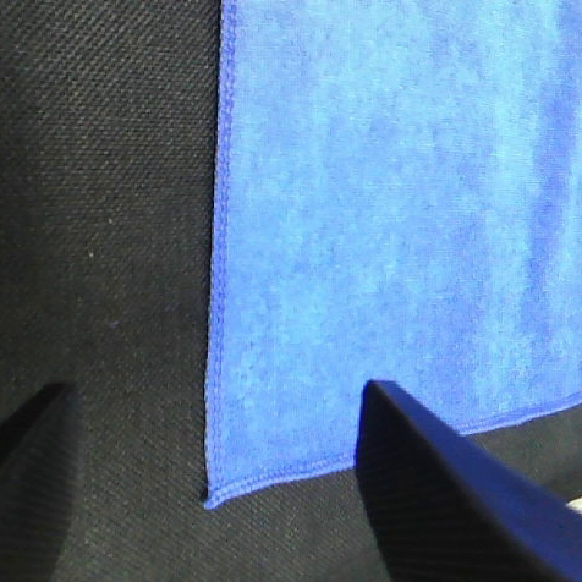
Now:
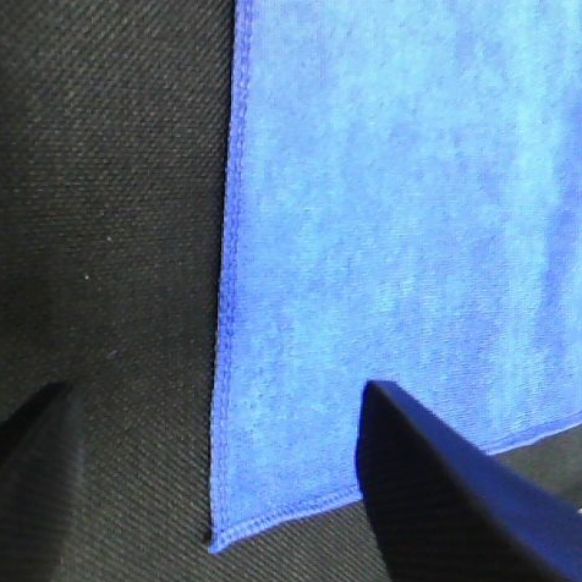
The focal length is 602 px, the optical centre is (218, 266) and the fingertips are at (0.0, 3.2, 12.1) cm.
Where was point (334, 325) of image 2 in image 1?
[319, 304]
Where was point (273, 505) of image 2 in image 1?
[264, 468]
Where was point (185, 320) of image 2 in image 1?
[180, 296]
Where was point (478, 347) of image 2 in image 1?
[462, 329]
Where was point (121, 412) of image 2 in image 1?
[123, 377]
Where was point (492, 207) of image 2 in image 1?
[472, 196]
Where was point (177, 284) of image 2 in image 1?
[173, 263]
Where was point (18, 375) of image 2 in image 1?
[33, 339]
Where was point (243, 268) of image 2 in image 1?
[233, 249]
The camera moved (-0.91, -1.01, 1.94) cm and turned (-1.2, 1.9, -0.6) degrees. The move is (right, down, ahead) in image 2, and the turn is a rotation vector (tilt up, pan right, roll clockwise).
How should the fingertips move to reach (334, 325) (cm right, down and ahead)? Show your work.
Match in image 1: (319, 304)
Lens distortion: small
Corrected for the turn = (319, 304) rotated by (1.2, -1.9, 0.6) degrees = (298, 292)
Disparity in x = 298 - 334 = -36 px
Pixels from centre = 298 - 218 = 80 px
Depth = (focal length * move right - pixels from centre * move ahead) / disparity = (602 * (-0.91) - 80 * 1.94) / (-36) = (-547.82 - 155.2) / (-36) = -703.02 / (-36) = 19.5 cm
Right of the camera = (x - centre x) * depth / focal length = (334 - 218) * 19.5 / 602 = 3.8 cm
Down from the camera = (y - centre y) * depth / focal length = (325 - 266) * 19.5 / 602 = 1.9 cm
From the fingertips = (right, down, depth) - fingertips = (3.8, 1.9, 19.5) - (0.0, 3.2, 12.1) = (3.8, -1.3, 7.4) cm
Between the fingers? no
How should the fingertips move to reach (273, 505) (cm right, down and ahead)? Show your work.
Match in image 1: (264, 468)
Lens distortion: small
Corrected for the turn = (264, 468) rotated by (1.2, -1.9, 0.6) degrees = (242, 454)
Disparity in y = 454 - 505 = -51 px
Pixels from centre = 454 - 266 = 188 px
Depth = (focal length * move down - pixels from centre * move ahead) / disparity = (602 * (-1.01) - 188 * 1.94) / (-51) = (-608.02 - 364.72) / (-51) = -972.74 / (-51) = 19.1 cm
Right of the camera = (x - centre x) * depth / focal length = (273 - 218) * 19.1 / 602 = 1.7 cm
Down from the camera = (y - centre y) * depth / focal length = (505 - 266) * 19.1 / 602 = 7.6 cm
From the fingertips = (right, down, depth) - fingertips = (1.7, 7.6, 19.1) - (0.0, 3.2, 12.1) = (1.7, 4.4, 7.0) cm
Between the fingers? no
